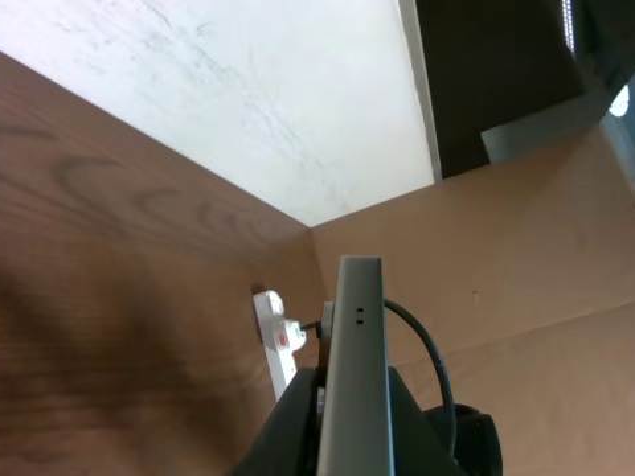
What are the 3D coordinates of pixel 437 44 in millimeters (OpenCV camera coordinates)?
(172, -279, 606)

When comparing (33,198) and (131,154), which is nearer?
(33,198)

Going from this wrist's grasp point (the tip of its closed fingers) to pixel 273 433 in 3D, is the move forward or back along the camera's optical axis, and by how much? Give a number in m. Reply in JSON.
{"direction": "back", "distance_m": 0.030}

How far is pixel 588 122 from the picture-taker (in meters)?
0.96

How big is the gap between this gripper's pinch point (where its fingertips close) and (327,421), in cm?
2.7

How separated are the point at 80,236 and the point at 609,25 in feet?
2.72

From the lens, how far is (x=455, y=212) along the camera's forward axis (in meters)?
1.04

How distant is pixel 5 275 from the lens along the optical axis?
345 millimetres

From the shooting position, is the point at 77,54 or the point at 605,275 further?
the point at 605,275

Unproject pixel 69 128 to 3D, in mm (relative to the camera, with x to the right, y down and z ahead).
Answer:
(-255, -112, 459)

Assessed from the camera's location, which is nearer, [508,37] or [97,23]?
[97,23]

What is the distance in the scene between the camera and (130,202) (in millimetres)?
514

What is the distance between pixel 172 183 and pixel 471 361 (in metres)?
0.76

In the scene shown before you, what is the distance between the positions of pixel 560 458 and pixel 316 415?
104.4 cm

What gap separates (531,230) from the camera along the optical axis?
3.175 ft

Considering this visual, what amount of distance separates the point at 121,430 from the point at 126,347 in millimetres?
77

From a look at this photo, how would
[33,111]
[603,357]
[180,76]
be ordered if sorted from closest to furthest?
[33,111], [180,76], [603,357]

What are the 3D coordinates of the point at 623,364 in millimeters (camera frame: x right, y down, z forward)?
(650, 269, 859)

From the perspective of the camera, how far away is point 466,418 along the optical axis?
0.934 feet

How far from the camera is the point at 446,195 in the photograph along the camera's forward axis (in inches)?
41.66

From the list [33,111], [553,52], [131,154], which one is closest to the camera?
[33,111]

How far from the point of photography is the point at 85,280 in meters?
0.42

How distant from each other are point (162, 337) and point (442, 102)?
617 mm

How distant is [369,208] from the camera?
3.709ft

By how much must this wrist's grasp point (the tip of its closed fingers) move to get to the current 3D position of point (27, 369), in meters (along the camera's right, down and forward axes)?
(-0.224, 0.065, 0.242)

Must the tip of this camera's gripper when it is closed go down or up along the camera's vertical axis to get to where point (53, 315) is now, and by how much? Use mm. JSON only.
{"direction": "down", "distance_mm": 31}

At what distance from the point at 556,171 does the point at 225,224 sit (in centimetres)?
76.2
